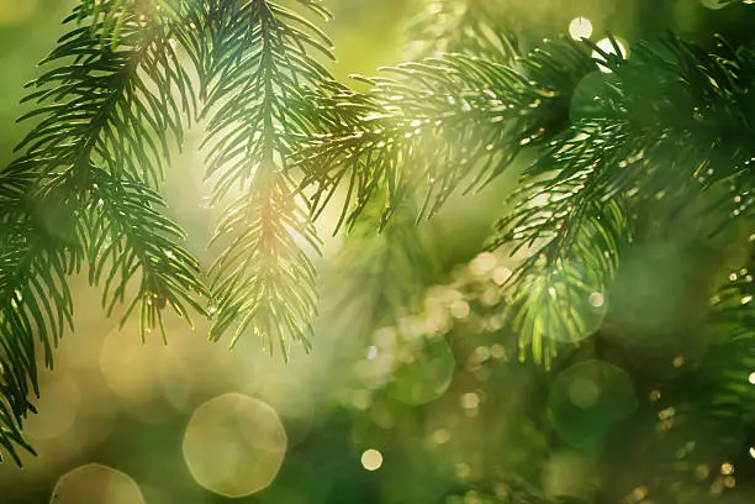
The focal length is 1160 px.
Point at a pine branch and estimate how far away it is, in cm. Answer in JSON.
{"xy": [445, 125], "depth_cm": 45.5}
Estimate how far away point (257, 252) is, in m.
0.454
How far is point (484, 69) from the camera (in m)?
0.460
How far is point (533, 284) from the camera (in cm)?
49.8
